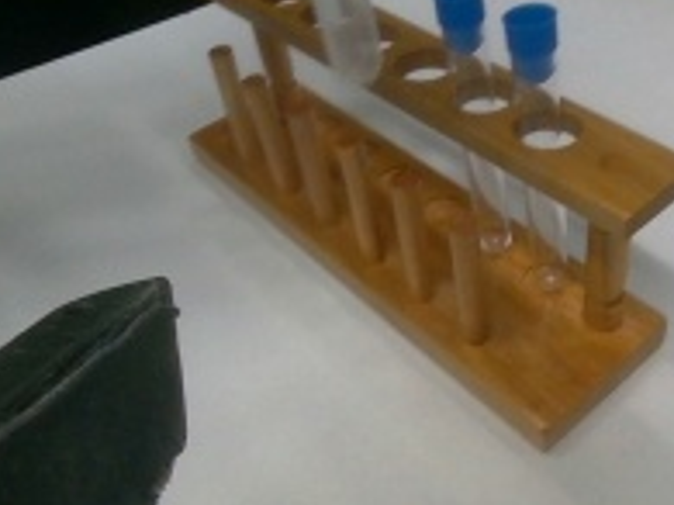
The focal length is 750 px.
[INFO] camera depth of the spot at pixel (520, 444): 9.9 inches
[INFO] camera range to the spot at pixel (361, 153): 10.6 inches
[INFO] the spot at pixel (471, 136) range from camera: 9.5 inches
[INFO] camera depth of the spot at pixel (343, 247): 12.4 inches
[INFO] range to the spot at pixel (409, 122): 15.7 inches
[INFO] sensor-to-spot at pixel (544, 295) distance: 10.9 inches
